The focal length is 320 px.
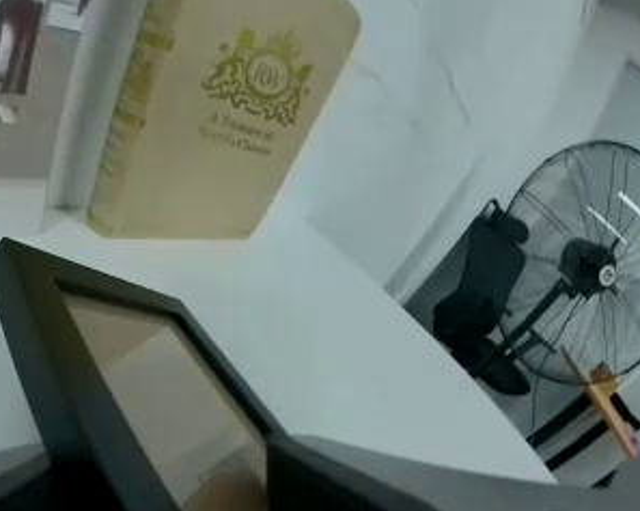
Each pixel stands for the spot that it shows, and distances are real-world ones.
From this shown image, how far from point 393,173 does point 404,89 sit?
0.180 meters

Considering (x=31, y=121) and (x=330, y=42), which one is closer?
(x=31, y=121)

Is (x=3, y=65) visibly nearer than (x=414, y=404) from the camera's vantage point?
Yes

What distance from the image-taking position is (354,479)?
0.258ft

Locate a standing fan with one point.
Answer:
(589,249)

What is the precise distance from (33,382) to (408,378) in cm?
30.0

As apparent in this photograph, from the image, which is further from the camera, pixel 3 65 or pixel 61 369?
pixel 3 65

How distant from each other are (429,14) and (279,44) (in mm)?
318

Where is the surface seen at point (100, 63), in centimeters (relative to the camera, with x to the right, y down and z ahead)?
(-12.4, -12.6, 15.5)

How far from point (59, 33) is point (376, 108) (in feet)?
1.308

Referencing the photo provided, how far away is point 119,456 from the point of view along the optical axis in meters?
0.067

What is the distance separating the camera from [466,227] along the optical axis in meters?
1.911

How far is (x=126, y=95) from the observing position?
0.159 meters

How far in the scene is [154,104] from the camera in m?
0.164

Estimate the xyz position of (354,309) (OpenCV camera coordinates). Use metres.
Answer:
(0.036, 0.055, 0.350)

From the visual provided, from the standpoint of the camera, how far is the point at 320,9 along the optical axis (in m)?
0.210

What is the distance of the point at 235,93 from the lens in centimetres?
20.4

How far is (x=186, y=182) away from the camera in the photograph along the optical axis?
0.219 meters
